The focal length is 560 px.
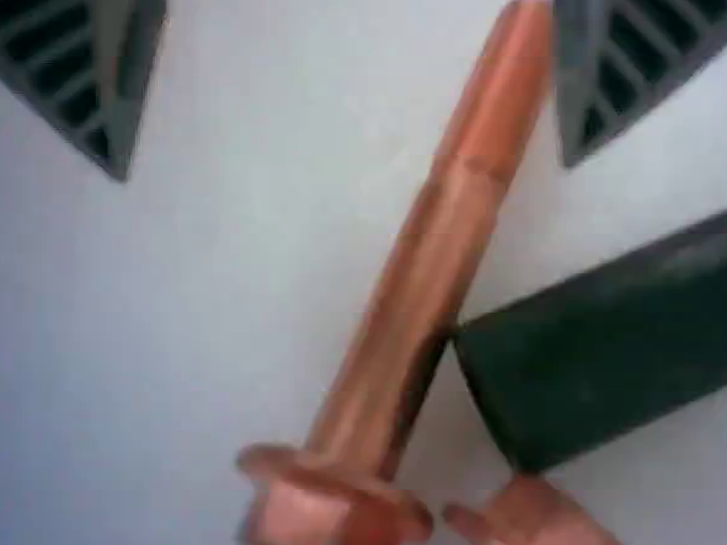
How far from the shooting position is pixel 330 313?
0.475 feet

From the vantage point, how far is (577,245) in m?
0.137

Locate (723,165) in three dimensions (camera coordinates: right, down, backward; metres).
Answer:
(0.081, -0.024, -0.128)

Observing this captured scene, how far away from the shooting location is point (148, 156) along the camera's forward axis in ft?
0.413

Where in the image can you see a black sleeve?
(614, 335)

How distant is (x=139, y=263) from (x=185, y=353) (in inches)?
1.10

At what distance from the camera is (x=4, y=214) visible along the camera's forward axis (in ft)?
0.433

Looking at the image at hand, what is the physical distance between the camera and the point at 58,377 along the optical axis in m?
0.154

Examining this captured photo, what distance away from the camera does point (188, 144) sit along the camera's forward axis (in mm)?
125

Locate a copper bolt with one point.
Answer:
(423, 261)

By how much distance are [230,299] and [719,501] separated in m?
0.160

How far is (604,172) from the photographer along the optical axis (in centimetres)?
12.9

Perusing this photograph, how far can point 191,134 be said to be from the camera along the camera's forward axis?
4.88 inches

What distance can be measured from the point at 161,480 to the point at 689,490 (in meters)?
0.160

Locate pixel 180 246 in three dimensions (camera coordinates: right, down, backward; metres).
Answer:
(-0.045, -0.006, -0.136)

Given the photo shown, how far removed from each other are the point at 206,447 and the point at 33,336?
0.056m
